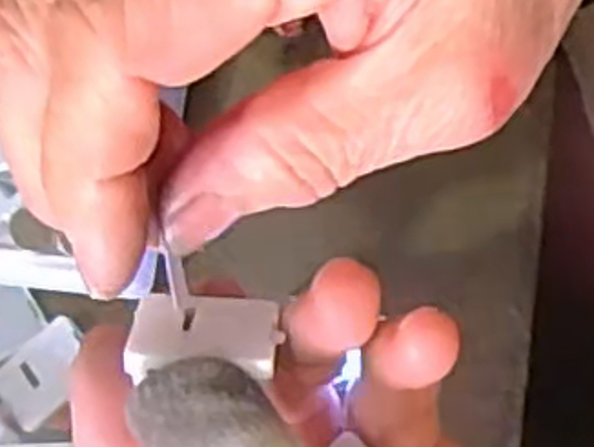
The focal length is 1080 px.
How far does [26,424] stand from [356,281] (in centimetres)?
12.9

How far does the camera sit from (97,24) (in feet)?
0.506

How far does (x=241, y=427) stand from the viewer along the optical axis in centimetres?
18.5

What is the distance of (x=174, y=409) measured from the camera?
0.184m

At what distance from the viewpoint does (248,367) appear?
0.190m

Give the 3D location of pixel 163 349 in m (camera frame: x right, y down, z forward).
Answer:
(-0.024, 0.022, 0.192)

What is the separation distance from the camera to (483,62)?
180 mm

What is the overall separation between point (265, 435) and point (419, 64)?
0.068 meters

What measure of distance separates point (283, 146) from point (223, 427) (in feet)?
0.162

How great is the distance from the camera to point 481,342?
284mm

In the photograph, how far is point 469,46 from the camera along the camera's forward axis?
17.8 cm

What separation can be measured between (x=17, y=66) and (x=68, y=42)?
0.054 feet

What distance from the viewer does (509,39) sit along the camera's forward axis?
7.12 inches

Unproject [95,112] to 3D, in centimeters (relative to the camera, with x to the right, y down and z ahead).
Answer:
(-2.9, -1.6, 15.9)

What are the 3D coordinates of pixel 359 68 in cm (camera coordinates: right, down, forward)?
(1.1, -2.6, 18.2)

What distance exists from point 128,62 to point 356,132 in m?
0.046

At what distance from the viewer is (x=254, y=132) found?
186mm
